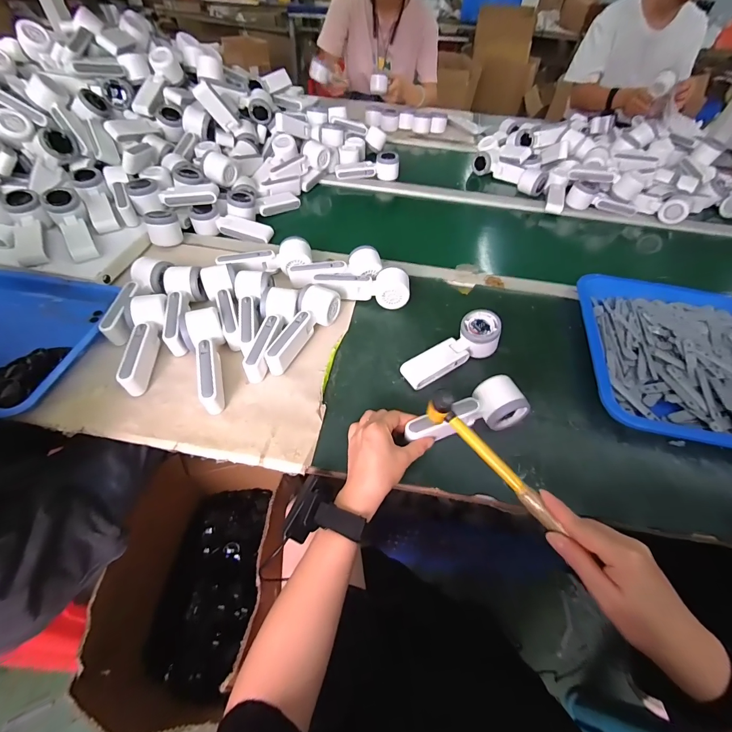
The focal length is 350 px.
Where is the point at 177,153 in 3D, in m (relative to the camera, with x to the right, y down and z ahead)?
(-0.427, -0.481, 0.782)

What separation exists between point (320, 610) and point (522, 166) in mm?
1090

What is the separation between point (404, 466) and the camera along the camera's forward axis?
400 mm

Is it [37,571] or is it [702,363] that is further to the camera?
[702,363]

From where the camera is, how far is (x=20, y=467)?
0.514 metres

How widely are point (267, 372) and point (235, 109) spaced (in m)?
0.740

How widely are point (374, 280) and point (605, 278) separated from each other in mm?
424

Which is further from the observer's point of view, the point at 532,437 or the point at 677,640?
the point at 532,437

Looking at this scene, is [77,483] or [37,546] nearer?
[37,546]

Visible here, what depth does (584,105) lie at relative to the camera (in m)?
1.418

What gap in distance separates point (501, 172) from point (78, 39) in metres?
1.046

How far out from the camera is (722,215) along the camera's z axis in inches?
35.79

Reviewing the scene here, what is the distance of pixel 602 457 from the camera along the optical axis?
1.505ft

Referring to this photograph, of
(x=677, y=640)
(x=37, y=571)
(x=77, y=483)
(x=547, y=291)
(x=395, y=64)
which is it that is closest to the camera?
(x=677, y=640)

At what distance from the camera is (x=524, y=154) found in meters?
0.939

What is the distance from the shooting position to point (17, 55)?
76.2 centimetres

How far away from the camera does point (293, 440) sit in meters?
0.450

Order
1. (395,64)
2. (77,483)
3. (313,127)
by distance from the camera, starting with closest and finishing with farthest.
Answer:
1. (77,483)
2. (313,127)
3. (395,64)

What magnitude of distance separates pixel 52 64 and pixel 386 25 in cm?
115.1

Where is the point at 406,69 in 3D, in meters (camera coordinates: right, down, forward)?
(0.164, -1.216, 1.418)

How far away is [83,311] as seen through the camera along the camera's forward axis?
1.925 ft

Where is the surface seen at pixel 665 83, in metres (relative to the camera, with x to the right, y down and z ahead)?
(1.002, -0.945, 1.158)

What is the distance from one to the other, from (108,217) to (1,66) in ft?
1.369
